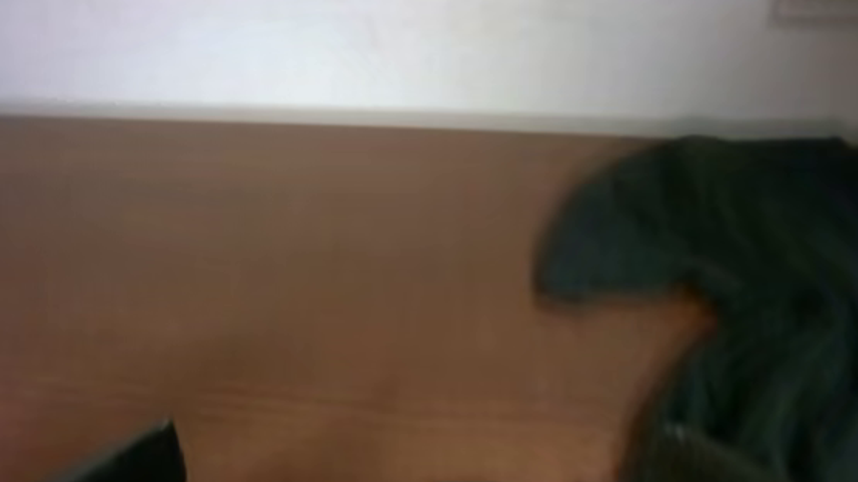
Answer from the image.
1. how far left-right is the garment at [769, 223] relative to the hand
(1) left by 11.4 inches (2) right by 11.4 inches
2
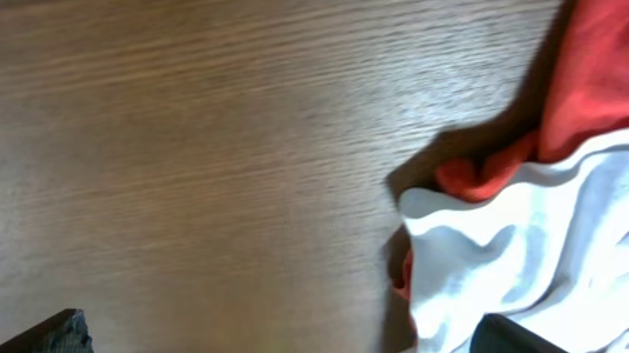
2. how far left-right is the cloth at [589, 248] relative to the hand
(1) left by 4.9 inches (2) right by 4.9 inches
2
